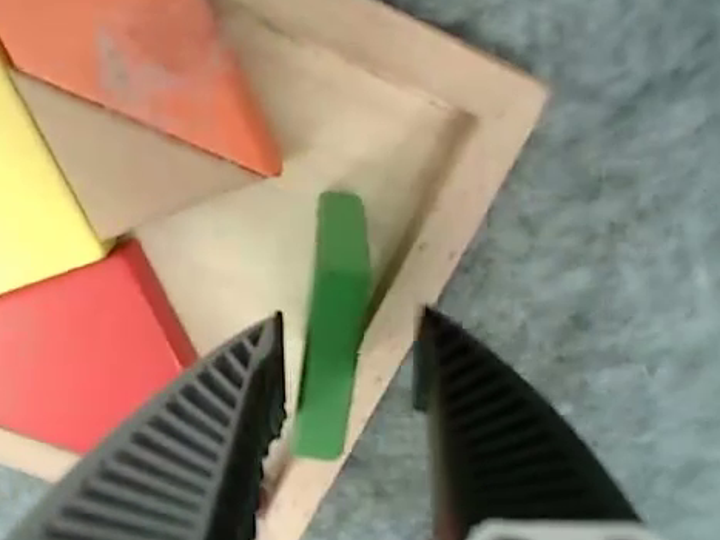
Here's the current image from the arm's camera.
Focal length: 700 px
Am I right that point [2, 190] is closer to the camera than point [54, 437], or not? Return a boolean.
True
